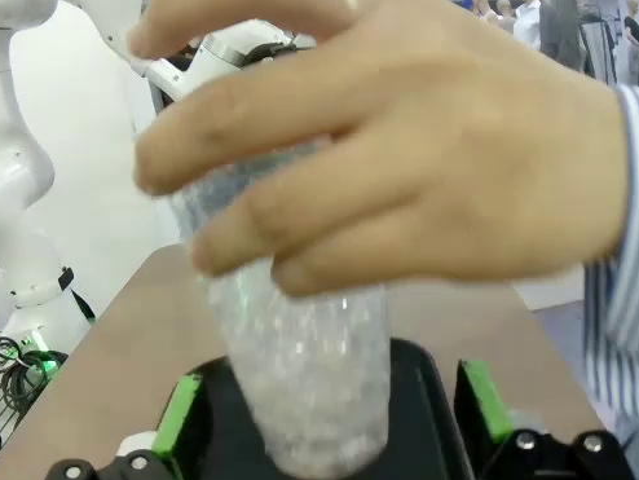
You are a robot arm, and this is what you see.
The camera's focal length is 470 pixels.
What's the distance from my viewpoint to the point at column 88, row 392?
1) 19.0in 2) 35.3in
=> 1
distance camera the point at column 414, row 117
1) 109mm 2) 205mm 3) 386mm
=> 1
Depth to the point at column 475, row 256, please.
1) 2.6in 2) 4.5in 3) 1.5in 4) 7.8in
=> 2
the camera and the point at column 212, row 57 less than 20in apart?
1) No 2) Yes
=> 1
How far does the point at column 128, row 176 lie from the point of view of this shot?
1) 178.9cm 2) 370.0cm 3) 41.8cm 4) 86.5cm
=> 1
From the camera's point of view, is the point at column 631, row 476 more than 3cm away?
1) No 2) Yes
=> 2
